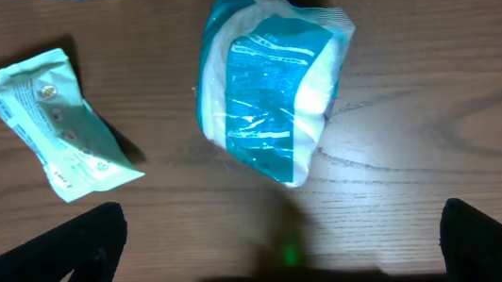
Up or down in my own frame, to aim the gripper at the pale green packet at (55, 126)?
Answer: Move the gripper down.
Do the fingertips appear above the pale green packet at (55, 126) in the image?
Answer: No.
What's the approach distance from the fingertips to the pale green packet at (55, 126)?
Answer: About 14 centimeters along the axis.
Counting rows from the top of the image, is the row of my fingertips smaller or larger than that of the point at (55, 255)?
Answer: The row number is smaller for the fingertips.
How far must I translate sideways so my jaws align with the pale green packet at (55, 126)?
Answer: It comes to 17 centimeters left.
